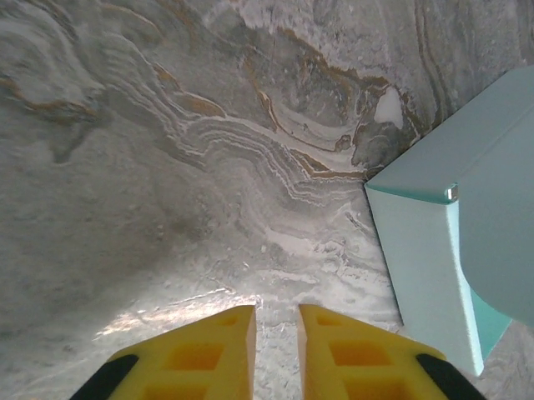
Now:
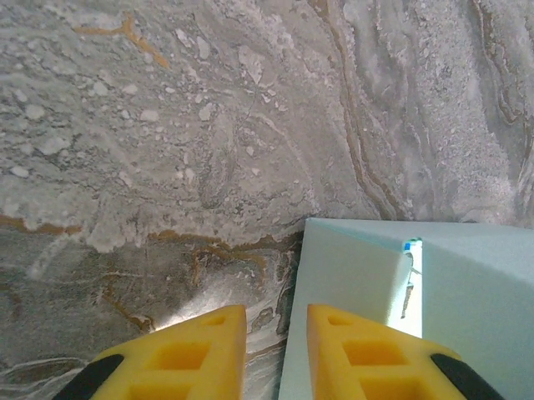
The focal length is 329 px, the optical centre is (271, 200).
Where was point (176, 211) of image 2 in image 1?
[297, 16]
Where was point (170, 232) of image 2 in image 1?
[290, 31]
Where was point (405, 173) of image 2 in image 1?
[454, 64]
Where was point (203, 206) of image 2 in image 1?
[314, 21]
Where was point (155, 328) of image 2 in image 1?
[272, 110]
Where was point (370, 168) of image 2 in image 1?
[429, 47]
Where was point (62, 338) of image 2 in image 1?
[214, 85]
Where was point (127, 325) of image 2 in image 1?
[255, 96]
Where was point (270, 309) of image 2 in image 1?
[349, 137]
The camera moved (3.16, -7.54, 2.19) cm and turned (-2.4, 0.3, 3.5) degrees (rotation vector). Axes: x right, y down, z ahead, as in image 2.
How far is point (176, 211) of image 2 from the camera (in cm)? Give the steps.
Match in image 1: (297, 16)
Lens distortion: small
Corrected for the turn = (297, 16) rotated by (2.4, -0.3, -3.5) degrees = (284, -4)
Shift in y = -4 - 211 = -215 px
Pixels from centre = -4 - 200 = -204 px
Depth = (focal length * move down - pixels from centre * move ahead) / shift = (329 * (-7.54) - (-204) * 2.19) / (-215) = (-2480.66 - (-446.76)) / (-215) = -2033.9 / (-215) = 9.5 cm
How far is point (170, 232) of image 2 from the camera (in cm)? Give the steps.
Match in image 1: (290, 31)
Lens distortion: small
Corrected for the turn = (290, 31) rotated by (2.4, -0.3, -3.5) degrees = (278, 12)
Shift in y = 12 - 232 = -220 px
Pixels from centre = 12 - 200 = -188 px
Depth = (focal length * move down - pixels from centre * move ahead) / shift = (329 * (-7.54) - (-188) * 2.19) / (-220) = (-2480.66 - (-411.72)) / (-220) = -2068.94 / (-220) = 9.4 cm
